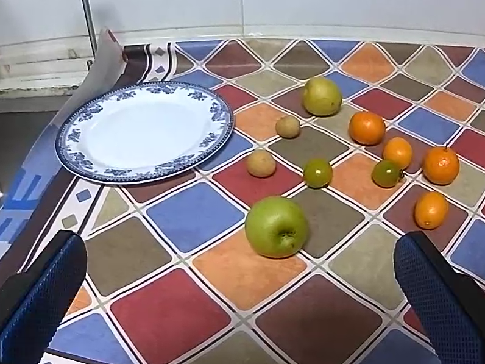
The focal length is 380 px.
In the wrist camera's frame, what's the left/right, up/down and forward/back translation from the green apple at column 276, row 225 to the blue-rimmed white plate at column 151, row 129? Left: 13.7 centimeters / up: 7.1 centimeters / forward: 18.4 centimeters
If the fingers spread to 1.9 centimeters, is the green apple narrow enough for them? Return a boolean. False
